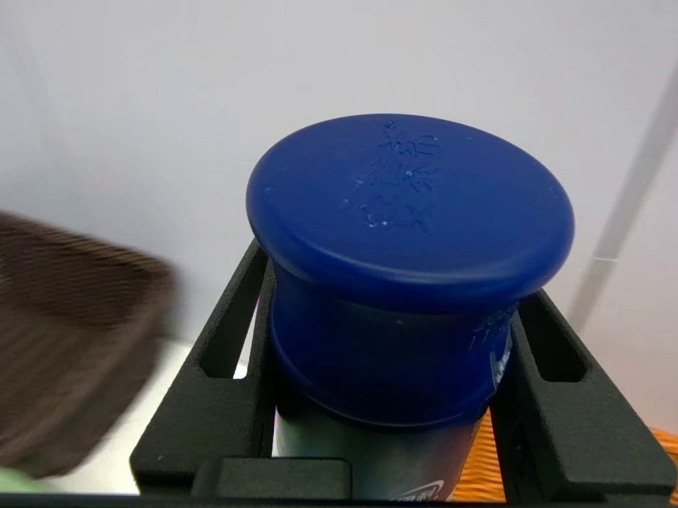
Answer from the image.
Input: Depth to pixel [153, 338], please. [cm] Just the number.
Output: 39.7
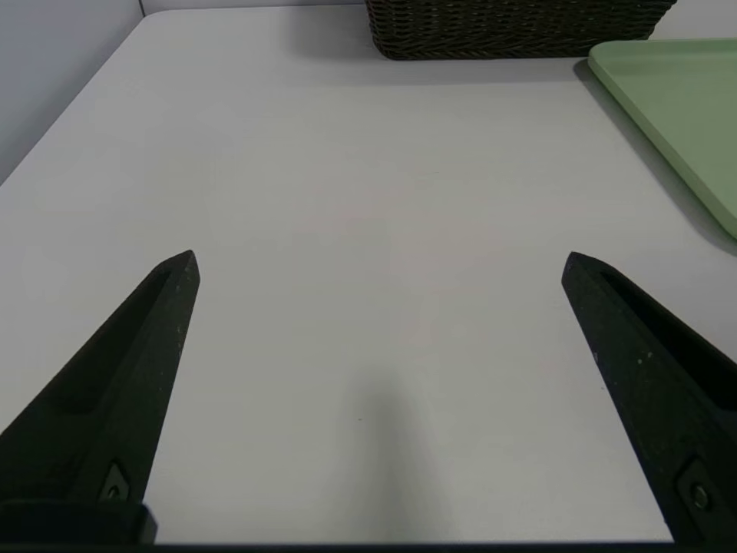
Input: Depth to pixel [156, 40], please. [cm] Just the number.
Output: 48.2
